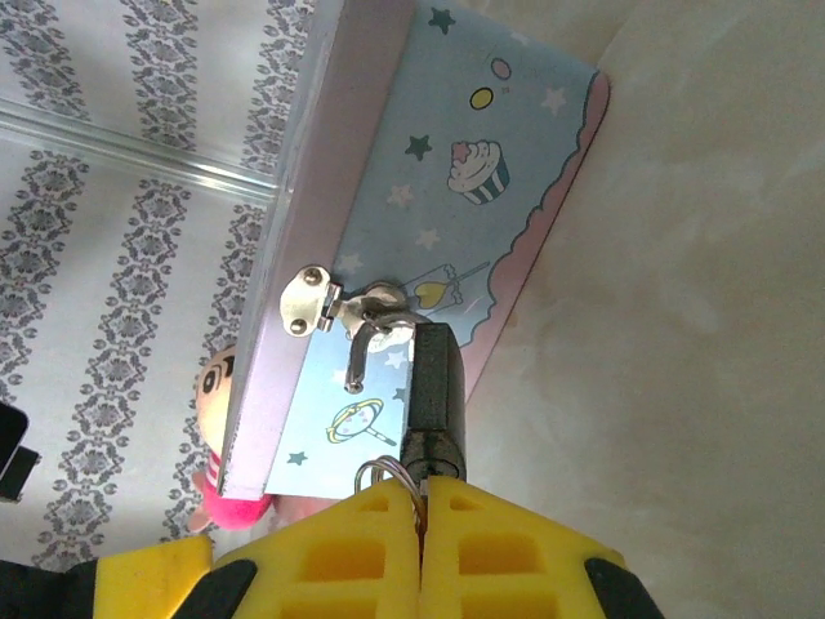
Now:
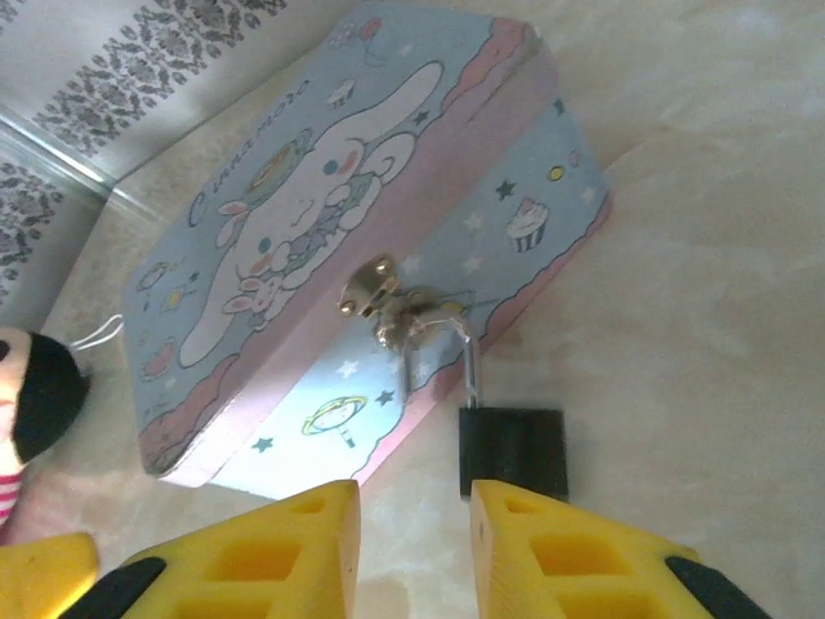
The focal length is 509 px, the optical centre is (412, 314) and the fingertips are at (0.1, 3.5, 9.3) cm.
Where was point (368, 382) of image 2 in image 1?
[373, 384]
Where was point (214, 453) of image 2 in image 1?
[252, 473]
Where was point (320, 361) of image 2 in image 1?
[306, 382]
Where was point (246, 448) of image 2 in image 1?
[281, 464]
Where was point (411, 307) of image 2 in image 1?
[374, 303]
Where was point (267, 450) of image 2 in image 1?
[304, 462]
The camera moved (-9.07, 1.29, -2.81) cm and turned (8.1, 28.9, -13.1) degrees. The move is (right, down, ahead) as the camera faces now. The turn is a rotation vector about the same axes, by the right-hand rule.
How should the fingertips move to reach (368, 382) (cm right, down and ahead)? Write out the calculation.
Same point in image 1: (373, 384)
Lens distortion: small
With the camera's turn undone = (373, 384) rotated by (-8.1, -28.9, 13.1) degrees = (43, 435)
Shift in x = 43 - 368 = -325 px
Pixels from centre = 43 - 412 = -369 px
Depth = (focal length * move right - pixels from centre * move ahead) / shift = (509 * (-9.07) - (-369) * (-2.81)) / (-325) = (-4616.63 - 1036.89) / (-325) = -5653.52 / (-325) = 17.4 cm
Right of the camera = (x - centre x) * depth / focal length = (368 - 412) * 17.4 / 509 = -1.5 cm
Down from the camera = (y - centre y) * depth / focal length = (382 - 314) * 17.4 / 509 = 2.3 cm
Offset = (right, down, depth) - fingertips = (-1.5, 2.3, 17.4) - (0.1, 3.5, 9.3) = (-1.6, -1.2, 8.1) cm
Between the fingers? no
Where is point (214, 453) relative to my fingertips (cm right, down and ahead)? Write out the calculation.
Same point in image 1: (252, 473)
Lens distortion: small
With the camera's turn undone = (252, 473) rotated by (-8.1, -28.9, 13.1) degrees = (-216, 545)
Shift in x = -216 - 214 = -430 px
Pixels from centre = -216 - 412 = -628 px
Depth = (focal length * move right - pixels from centre * move ahead) / shift = (509 * (-9.07) - (-628) * (-2.81)) / (-430) = (-4616.63 - 1764.68) / (-430) = -6381.31 / (-430) = 14.8 cm
Right of the camera = (x - centre x) * depth / focal length = (214 - 412) * 14.8 / 509 = -5.8 cm
Down from the camera = (y - centre y) * depth / focal length = (453 - 314) * 14.8 / 509 = 4.0 cm
Offset = (right, down, depth) - fingertips = (-5.8, 4.0, 14.8) - (0.1, 3.5, 9.3) = (-5.9, 0.5, 5.5) cm
Between the fingers? no
